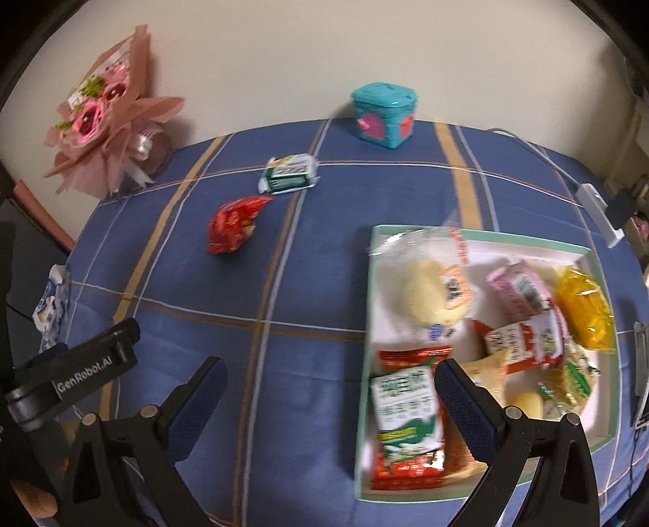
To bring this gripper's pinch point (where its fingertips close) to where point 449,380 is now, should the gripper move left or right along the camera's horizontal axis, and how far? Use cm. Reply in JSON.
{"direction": "right", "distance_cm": 4.7}

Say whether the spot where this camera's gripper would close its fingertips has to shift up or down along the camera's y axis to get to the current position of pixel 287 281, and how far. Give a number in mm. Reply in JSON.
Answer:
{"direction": "up", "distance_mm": 41}

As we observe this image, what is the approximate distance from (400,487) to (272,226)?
29.0cm

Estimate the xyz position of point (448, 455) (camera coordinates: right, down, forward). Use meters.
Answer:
(0.089, 0.126, 0.138)

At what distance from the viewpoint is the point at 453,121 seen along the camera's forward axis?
342 mm

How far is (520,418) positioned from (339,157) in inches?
13.87

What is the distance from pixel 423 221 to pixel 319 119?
0.304m

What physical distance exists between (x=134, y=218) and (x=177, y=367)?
1.072 feet

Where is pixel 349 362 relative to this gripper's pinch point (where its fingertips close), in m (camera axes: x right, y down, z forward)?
(0.016, 0.027, 0.072)

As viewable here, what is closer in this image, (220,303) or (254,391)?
(254,391)

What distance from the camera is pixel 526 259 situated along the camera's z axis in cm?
21.4

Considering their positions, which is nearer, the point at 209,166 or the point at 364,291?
the point at 364,291

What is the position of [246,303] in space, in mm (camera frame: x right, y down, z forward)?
(-83, 18, 240)

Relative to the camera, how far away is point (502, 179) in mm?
267

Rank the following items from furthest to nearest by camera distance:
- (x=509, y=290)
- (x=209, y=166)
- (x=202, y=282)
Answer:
(x=209, y=166) → (x=202, y=282) → (x=509, y=290)

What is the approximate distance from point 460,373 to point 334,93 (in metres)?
0.452

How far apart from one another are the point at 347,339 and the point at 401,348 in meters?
0.046

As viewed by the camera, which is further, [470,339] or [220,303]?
[220,303]

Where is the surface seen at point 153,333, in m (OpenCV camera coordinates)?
(-0.206, 0.056, 0.238)

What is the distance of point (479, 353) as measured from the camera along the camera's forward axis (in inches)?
7.17

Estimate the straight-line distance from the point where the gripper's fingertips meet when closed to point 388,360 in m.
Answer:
0.076

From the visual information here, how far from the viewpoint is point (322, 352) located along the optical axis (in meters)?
0.208

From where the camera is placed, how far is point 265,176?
27.9 cm

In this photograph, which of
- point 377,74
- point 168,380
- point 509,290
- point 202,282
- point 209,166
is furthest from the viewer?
point 209,166

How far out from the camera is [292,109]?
0.376 meters

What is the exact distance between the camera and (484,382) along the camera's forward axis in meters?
0.135

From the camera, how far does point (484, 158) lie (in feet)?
0.957
